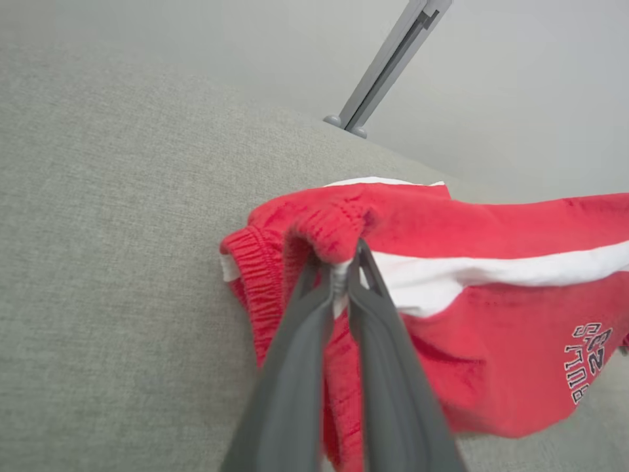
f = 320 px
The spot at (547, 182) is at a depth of 0.865 m.
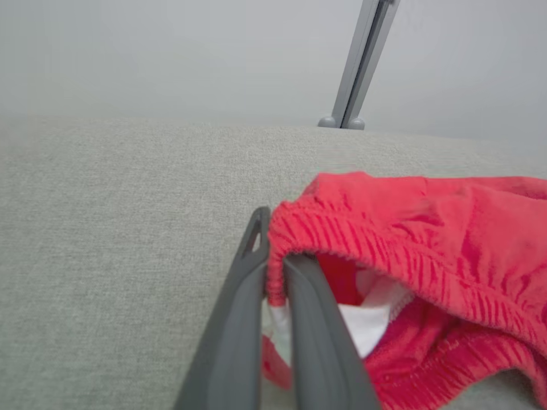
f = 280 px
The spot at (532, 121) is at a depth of 0.659 m.
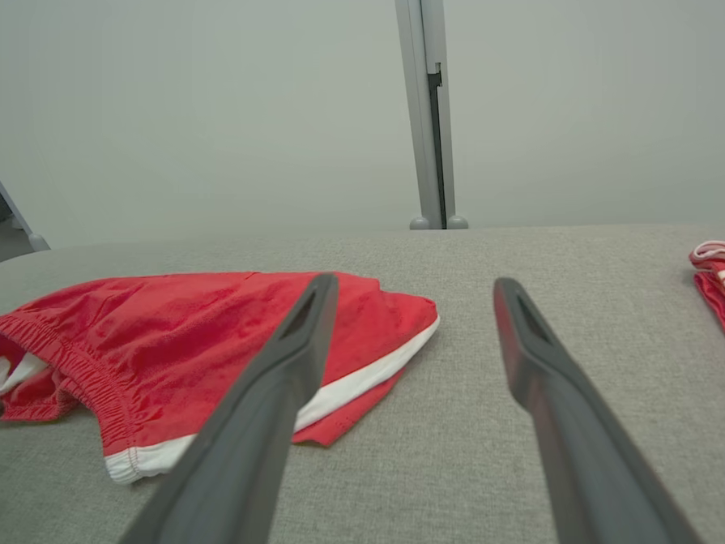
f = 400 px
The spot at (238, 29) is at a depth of 0.657 m.
